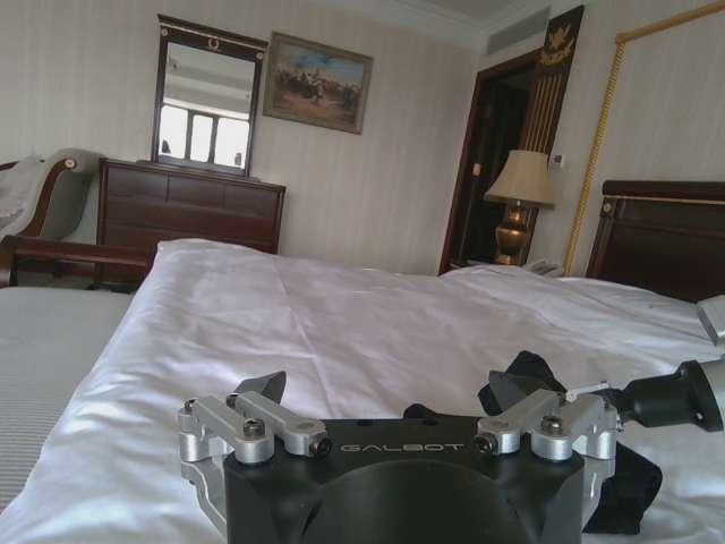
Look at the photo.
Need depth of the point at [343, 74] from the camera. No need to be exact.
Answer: 356 centimeters
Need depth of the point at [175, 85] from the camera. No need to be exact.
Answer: 319 centimeters
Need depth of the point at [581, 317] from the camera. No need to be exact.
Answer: 131 centimeters
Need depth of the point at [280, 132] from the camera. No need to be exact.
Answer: 353 centimeters
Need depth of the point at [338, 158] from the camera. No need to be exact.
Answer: 371 centimeters
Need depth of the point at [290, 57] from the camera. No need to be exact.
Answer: 341 centimeters
